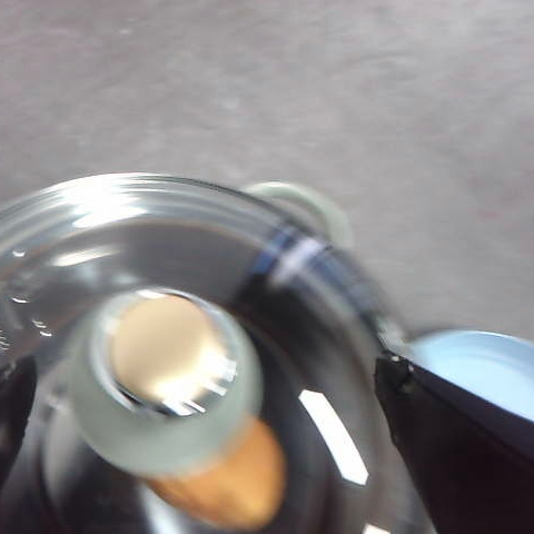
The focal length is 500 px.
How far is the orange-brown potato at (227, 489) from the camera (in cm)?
24.8
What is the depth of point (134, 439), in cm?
18.4
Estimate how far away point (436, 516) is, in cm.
10.7
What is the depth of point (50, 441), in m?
0.305
